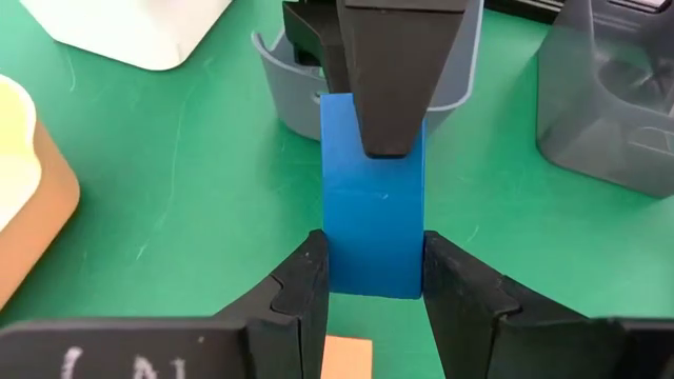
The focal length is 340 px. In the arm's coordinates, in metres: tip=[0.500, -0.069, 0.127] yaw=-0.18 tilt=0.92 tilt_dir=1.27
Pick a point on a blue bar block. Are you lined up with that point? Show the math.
Blue bar block: pixel (370, 211)
Going straight down, the gripper lands at: (371, 252)
Error right in the picture ≈ -0.004 m
Error up in the picture ≈ 0.005 m
Picture right, in the arm's axes = (cos(yaw), sin(yaw)) = (cos(-0.18), sin(-0.18)) = (0.984, -0.179)
Picture up, in the arm's axes = (-sin(yaw), cos(yaw)) = (0.179, 0.984)
Move = error right × picture right + error up × picture up = -0.004 × (0.984, -0.179) + 0.005 × (0.179, 0.984) = (-0.003, 0.006) m
Target = tip + move = (0.500, -0.069) + (-0.003, 0.006) = (0.497, -0.063) m
Length of the move = √((-0.003)² + 0.006²) = 0.007 m
Lined up (within 0.02 m)? 0.007 < 0.02, so yes
